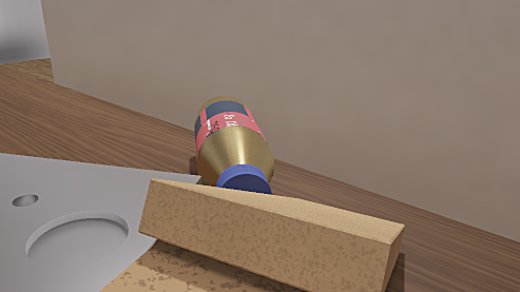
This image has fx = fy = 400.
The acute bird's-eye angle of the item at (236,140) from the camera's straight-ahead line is 11°.
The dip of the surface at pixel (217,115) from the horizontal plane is 20°.
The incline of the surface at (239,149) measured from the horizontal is 25°.
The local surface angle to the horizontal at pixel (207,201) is 61°.
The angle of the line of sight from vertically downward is 68°.
